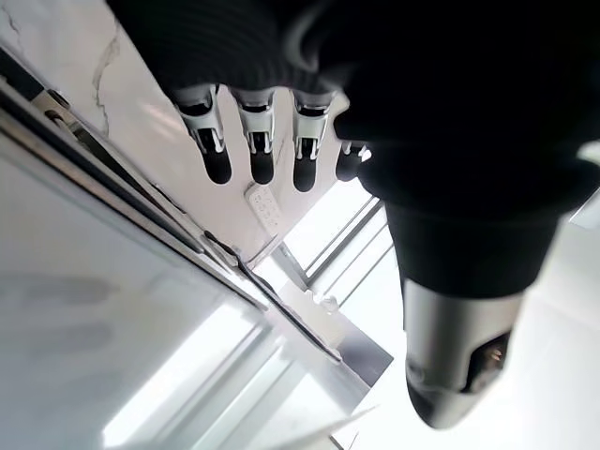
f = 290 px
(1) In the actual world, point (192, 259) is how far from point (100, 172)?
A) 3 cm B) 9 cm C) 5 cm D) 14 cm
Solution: C)
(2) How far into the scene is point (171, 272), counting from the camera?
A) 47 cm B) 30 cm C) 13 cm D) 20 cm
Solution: C)
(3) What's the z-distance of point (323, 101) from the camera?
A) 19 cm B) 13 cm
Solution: B)
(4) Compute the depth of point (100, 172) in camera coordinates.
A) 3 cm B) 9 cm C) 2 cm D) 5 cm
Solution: B)
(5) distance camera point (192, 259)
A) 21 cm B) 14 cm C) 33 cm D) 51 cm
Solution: B)
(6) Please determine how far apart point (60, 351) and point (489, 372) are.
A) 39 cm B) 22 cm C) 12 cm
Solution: C)
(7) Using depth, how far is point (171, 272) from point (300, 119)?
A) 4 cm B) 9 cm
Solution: B)
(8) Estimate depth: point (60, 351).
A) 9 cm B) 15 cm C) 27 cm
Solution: A)
